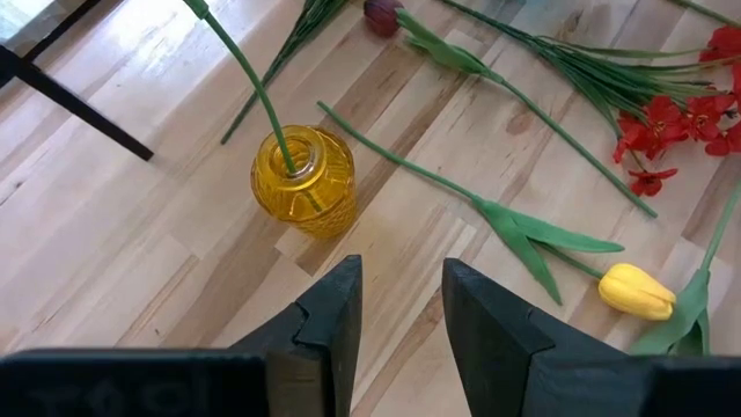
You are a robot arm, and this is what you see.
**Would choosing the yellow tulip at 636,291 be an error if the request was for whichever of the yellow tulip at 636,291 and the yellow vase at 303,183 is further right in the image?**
No.

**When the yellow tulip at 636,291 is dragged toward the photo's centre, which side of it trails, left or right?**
Right.

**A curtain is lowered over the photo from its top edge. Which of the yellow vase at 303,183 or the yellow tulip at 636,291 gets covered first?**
The yellow vase.

